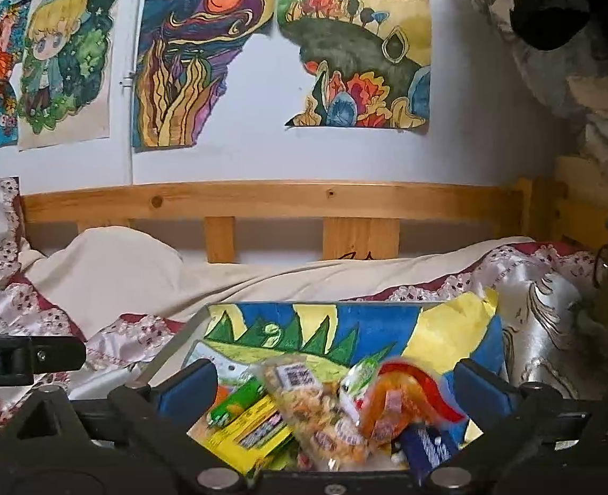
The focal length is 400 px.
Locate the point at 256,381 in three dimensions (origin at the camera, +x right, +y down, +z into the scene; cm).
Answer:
(-4.3, 11.7, 33.4)

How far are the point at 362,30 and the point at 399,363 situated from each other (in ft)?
1.839

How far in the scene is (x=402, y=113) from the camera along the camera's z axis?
625 millimetres

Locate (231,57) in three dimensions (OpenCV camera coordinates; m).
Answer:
(-0.130, -0.327, 0.625)

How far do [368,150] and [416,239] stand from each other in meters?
0.169

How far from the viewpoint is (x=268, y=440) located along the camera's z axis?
0.903 feet

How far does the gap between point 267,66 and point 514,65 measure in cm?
43.0

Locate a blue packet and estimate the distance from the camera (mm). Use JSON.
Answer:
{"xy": [430, 448], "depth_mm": 242}

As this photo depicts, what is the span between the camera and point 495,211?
0.585 metres

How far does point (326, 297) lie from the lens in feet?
1.649

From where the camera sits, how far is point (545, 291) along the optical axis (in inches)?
12.86

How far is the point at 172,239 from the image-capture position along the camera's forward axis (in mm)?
643

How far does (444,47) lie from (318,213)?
1.184ft

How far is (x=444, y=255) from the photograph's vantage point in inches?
21.14

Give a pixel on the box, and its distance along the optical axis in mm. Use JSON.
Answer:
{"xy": [358, 326], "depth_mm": 445}

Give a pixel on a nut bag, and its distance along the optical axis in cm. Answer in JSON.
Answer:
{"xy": [315, 411], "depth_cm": 26.2}

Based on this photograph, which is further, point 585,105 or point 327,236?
point 327,236

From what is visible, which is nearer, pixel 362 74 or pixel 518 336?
pixel 518 336

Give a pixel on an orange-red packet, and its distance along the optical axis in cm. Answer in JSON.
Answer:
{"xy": [399, 405], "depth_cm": 25.5}

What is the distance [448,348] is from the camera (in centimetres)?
38.7

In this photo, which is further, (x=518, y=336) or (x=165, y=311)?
(x=165, y=311)
